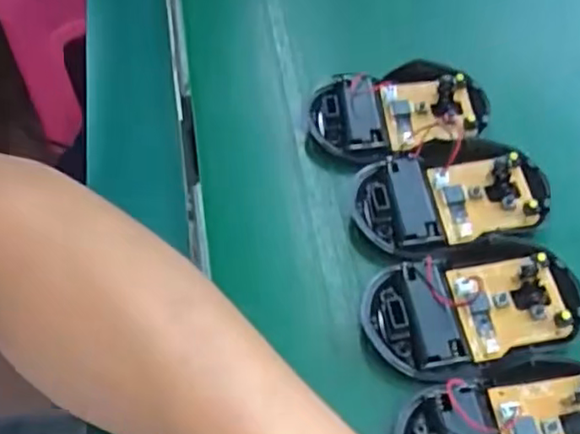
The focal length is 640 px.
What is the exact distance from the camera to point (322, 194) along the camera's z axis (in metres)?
0.341

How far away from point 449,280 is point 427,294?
0.016 metres

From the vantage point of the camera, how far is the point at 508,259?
0.295 meters

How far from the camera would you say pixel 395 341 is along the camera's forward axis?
10.85 inches

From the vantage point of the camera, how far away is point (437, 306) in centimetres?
27.6

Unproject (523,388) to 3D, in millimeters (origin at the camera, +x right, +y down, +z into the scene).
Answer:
(97, 72, 258)

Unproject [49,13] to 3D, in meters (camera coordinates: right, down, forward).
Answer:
(-0.340, -0.285, 0.959)

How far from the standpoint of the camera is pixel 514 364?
26.2 centimetres

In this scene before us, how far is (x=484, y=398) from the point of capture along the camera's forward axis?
0.264 metres

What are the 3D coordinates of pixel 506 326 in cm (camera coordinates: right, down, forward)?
(9.6, 4.9, 27.8)

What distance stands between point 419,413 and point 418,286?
2.26 inches

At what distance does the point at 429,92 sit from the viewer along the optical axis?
360mm

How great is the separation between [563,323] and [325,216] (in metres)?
0.124

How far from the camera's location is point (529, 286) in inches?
11.17

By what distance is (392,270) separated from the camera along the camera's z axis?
0.292m
